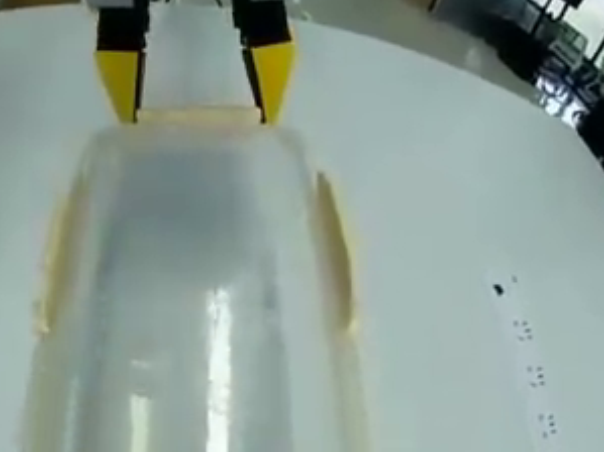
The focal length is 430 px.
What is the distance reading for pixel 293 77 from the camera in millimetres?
485

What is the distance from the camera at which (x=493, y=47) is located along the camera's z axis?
14.141 ft

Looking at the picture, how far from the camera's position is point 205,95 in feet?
1.332

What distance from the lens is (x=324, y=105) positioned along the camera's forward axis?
45.9 cm

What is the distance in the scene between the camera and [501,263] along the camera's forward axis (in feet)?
1.273

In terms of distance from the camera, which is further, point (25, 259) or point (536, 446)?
point (536, 446)

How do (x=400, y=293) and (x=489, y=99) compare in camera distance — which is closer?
(x=400, y=293)

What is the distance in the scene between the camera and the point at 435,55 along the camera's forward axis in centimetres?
314.6

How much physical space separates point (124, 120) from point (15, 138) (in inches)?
7.54

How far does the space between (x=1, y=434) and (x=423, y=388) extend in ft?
0.864

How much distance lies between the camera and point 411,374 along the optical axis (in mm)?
270

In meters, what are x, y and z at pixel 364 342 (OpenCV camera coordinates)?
(0.043, 0.075, 0.274)

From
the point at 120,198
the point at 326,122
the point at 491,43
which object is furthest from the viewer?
the point at 491,43

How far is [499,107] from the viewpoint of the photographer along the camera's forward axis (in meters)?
0.692

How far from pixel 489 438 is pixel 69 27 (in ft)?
2.080

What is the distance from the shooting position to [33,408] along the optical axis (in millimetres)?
172

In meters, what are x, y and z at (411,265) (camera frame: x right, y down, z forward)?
(0.089, 0.029, 0.337)

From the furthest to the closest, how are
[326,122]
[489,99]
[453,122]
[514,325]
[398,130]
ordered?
[489,99], [453,122], [398,130], [326,122], [514,325]

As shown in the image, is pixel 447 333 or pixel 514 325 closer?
pixel 447 333

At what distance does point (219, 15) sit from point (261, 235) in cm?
47.7

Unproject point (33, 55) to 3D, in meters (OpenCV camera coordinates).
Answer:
(-0.291, -0.218, 0.397)

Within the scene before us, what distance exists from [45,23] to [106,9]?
1.405 feet

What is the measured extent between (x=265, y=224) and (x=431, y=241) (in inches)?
7.34
